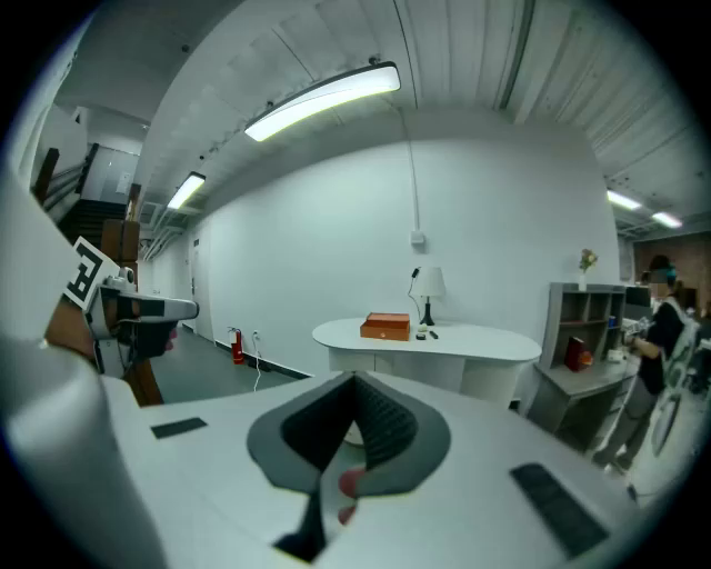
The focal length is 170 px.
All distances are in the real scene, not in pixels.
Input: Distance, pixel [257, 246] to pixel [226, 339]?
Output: approximately 156.2 cm
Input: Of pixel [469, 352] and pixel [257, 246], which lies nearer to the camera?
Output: pixel [469, 352]
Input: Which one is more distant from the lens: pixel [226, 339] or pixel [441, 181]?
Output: pixel [226, 339]
